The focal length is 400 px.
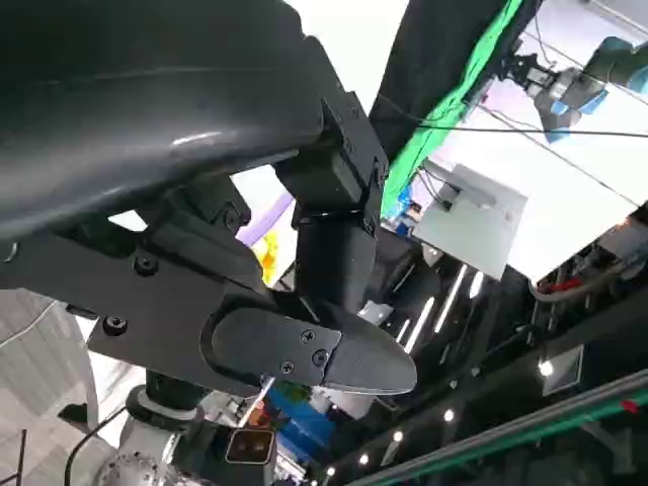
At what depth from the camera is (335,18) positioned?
0.362 metres

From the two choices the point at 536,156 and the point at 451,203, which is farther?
the point at 536,156

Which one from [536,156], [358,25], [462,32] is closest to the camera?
[358,25]

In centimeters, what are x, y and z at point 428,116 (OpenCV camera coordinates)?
(22.6, -29.2, 90.6)

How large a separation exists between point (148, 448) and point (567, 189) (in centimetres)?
237.1

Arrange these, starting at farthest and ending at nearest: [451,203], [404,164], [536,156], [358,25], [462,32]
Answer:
1. [536,156]
2. [451,203]
3. [404,164]
4. [462,32]
5. [358,25]

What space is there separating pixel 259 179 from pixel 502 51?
40.88 inches

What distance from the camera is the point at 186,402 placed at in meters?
0.374

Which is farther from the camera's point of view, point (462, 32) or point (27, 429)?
point (27, 429)

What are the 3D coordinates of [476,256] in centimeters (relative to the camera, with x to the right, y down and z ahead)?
(54.6, 4.5, 148.0)

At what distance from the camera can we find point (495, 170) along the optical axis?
2299mm

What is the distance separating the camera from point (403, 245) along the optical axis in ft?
7.366

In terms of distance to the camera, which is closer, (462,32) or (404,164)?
(462,32)

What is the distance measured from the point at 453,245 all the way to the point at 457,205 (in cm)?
21.7

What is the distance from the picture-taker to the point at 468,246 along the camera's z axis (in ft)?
4.945

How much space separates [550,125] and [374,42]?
1073mm

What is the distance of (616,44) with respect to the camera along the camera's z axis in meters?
1.046

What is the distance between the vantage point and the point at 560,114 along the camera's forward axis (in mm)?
1261

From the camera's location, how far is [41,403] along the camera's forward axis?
180.7 centimetres

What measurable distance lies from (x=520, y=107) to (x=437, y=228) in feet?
3.197

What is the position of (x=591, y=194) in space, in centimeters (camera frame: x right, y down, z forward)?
(139.9, -26.6, 210.6)

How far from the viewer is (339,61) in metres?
0.442

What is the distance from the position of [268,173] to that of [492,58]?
3.180 ft
